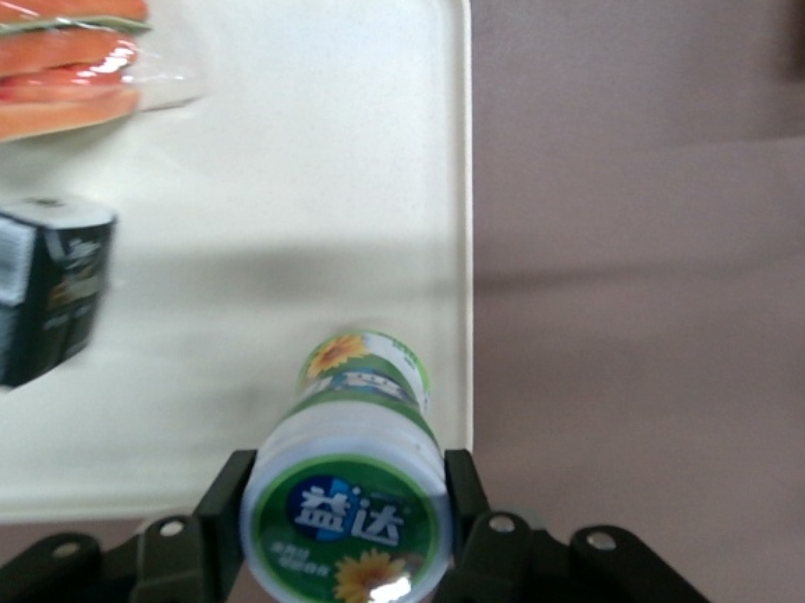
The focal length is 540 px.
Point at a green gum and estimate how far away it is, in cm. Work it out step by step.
Position in the image: (350, 514)
Edge pixels: (243, 496), (443, 462)
Apparent span = √((443 - 243)² + (496 - 462)²) = 203 px
Real span ≈ 4.9 cm
Depth = focal length × real span / apparent span = 540 × 4.9 / 203 = 13.0 cm
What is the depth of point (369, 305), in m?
0.26
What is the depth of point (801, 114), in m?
0.25
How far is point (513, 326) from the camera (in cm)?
27.1
